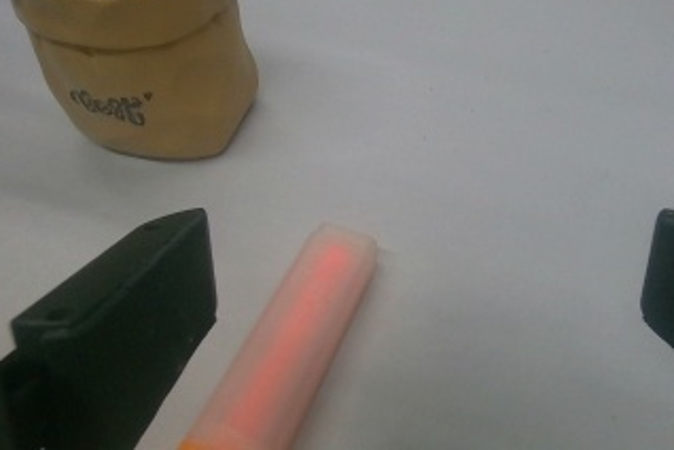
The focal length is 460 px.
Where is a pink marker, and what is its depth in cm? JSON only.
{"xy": [253, 412], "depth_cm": 12.5}
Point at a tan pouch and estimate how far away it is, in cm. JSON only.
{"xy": [151, 73], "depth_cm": 16.9}
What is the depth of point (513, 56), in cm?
26.1
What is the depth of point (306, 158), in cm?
20.9
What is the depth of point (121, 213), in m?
0.188
